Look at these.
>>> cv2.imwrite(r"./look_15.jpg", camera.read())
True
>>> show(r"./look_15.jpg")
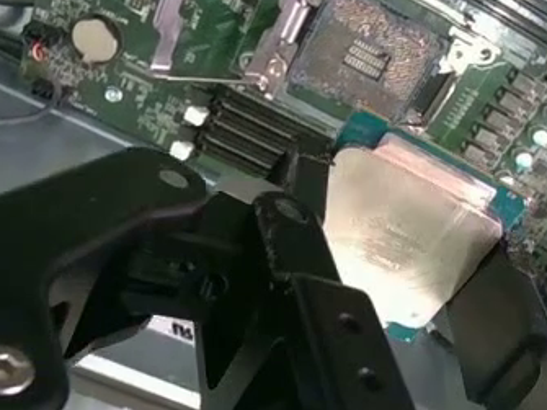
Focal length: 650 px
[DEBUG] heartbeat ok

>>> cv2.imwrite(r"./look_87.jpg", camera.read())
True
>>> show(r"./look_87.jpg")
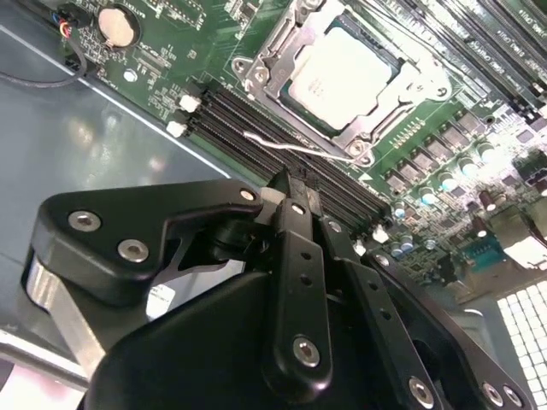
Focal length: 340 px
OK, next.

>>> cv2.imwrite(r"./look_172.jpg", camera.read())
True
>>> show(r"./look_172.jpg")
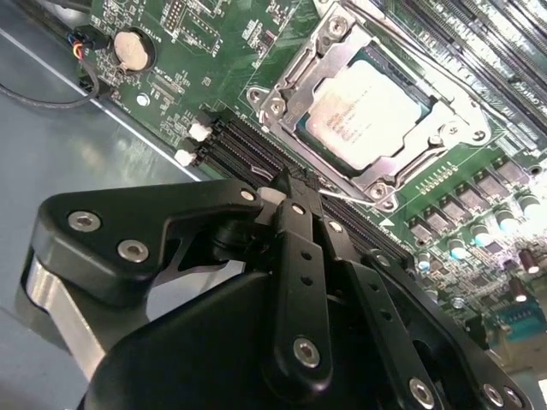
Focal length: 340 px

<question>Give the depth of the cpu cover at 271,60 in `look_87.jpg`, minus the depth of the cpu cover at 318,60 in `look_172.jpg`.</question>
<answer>1.0 inches</answer>
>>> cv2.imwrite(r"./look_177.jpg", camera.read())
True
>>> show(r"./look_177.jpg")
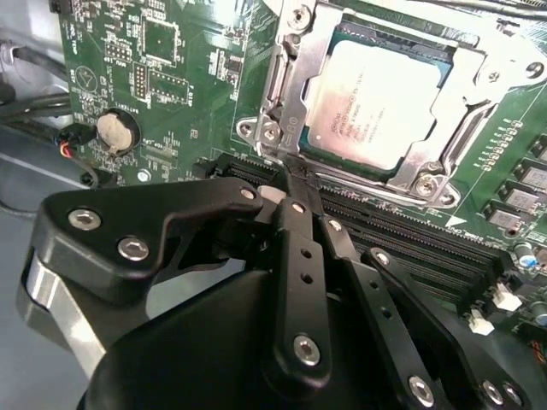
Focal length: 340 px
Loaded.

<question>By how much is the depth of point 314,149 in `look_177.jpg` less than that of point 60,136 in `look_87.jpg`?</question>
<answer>1.1 inches</answer>
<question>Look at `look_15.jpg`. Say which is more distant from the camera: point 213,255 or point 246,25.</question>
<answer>point 246,25</answer>
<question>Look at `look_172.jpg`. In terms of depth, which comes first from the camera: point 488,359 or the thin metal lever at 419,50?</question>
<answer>point 488,359</answer>
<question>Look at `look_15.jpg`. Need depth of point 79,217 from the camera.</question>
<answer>3.4 inches</answer>
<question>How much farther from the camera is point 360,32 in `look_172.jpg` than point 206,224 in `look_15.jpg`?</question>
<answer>1.3 inches</answer>
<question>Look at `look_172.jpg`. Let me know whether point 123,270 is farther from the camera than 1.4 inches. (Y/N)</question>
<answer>Y</answer>
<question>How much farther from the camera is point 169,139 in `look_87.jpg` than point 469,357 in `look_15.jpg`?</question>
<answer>3.4 inches</answer>
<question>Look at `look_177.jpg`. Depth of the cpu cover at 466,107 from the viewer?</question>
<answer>4.7 inches</answer>
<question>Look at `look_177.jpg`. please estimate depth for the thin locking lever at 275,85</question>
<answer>5.3 inches</answer>
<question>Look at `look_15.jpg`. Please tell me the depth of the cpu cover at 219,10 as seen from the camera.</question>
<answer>11.9 inches</answer>
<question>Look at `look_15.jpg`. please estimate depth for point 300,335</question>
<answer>3.2 inches</answer>
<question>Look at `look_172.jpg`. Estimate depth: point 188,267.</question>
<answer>3.9 inches</answer>
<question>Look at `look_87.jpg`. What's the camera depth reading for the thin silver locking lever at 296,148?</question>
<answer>8.3 inches</answer>
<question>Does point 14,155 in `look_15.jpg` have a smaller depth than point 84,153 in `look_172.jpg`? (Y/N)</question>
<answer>N</answer>
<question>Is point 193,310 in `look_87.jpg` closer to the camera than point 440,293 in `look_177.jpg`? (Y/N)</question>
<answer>Y</answer>
